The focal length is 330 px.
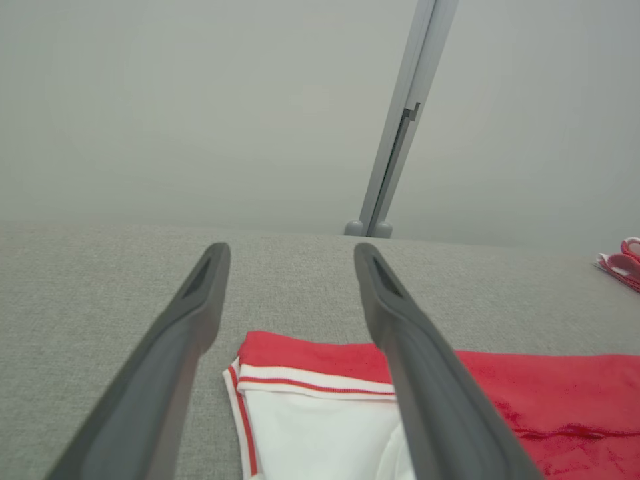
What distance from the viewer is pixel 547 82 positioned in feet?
2.088

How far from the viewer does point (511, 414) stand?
226 millimetres

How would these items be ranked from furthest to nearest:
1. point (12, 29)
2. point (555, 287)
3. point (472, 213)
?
1. point (472, 213)
2. point (12, 29)
3. point (555, 287)

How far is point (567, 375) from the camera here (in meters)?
0.265

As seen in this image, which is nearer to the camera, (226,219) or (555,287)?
(555,287)

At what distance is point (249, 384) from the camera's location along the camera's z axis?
0.211 m

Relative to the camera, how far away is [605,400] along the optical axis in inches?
9.74

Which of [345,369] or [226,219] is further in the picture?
[226,219]

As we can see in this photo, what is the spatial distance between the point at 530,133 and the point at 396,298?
77.6 cm

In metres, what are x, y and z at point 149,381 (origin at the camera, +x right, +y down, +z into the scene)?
(-0.032, 0.027, 0.061)

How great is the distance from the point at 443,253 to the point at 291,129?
36.0cm

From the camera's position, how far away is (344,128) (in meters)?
0.631

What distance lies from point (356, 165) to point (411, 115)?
5.53 inches

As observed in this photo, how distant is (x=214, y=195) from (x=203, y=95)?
19.6 cm

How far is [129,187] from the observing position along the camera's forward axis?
634 mm

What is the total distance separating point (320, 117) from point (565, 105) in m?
0.502

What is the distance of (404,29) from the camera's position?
1.810 feet

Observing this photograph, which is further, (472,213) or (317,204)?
(472,213)

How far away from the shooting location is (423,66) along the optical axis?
0.591 meters

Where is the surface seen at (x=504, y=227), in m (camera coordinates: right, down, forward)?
(0.451, -0.031, 0.822)

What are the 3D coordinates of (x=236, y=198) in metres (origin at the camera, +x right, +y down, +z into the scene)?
(-0.175, -0.088, 0.679)

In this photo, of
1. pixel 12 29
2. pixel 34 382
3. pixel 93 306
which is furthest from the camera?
pixel 12 29

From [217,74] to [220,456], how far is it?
56.0 cm
